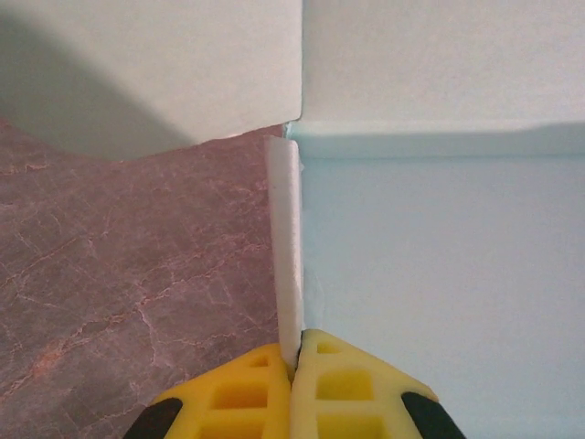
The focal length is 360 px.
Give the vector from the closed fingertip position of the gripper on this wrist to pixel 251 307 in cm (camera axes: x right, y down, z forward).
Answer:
(-3.2, 4.0, 21.3)

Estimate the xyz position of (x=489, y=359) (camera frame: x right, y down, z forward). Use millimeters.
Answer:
(70, 48, 123)

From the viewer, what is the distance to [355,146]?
0.121 m

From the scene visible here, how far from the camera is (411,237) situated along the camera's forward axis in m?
0.122

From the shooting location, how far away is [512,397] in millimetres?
123

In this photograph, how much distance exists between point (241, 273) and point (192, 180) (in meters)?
0.100

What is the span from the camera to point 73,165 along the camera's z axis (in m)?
0.280

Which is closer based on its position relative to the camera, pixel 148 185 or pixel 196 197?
pixel 148 185

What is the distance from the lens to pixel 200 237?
31.4 cm

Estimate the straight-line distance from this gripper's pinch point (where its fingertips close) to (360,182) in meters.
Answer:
0.061

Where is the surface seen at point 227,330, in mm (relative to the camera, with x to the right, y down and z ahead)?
(-48, 87, 283)

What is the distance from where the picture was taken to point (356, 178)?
0.123 m

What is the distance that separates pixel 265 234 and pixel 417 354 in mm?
248

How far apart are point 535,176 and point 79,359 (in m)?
0.256

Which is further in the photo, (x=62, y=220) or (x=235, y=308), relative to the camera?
(x=235, y=308)

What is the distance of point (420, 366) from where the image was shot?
0.121 meters

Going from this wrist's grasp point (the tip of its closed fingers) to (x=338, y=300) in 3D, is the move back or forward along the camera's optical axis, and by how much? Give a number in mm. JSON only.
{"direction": "forward", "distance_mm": 26}

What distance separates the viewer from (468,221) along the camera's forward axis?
12.4cm

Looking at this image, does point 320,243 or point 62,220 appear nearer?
point 320,243

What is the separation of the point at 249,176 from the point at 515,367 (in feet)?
1.004

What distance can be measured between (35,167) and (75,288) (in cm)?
9.9

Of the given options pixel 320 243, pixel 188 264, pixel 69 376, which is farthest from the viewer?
pixel 188 264

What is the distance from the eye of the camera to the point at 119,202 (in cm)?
28.7

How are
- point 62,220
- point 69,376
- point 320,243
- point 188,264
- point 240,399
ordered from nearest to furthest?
1. point 240,399
2. point 320,243
3. point 69,376
4. point 62,220
5. point 188,264

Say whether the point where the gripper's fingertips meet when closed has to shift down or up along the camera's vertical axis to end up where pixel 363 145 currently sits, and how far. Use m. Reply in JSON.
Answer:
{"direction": "up", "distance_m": 0.060}

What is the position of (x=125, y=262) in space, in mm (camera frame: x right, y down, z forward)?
(-120, 32, 265)

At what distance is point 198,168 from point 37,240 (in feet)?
0.502
